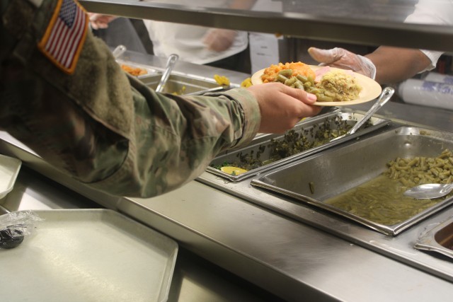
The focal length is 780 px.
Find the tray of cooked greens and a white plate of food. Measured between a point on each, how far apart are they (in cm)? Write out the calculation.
Tray of cooked greens: at (291, 144), depth ~ 173.0 cm
White plate of food: at (360, 80), depth ~ 158.2 cm
Difference in the image plane ~ 18.2 cm
Depth difference = 173.0 - 158.2 = 14.8 cm
Straight-line distance = sqrt(difference in the image plane**2 + depth difference**2) = sqrt(18.2**2 + 14.8**2) = 23.5 cm
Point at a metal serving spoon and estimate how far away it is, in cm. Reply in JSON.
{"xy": [370, 112], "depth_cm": 177.4}
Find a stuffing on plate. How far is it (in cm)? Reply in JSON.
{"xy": [340, 85], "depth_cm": 147.8}
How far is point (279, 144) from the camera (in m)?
1.720
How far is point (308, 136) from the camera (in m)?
1.789
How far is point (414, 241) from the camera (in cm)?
128.7
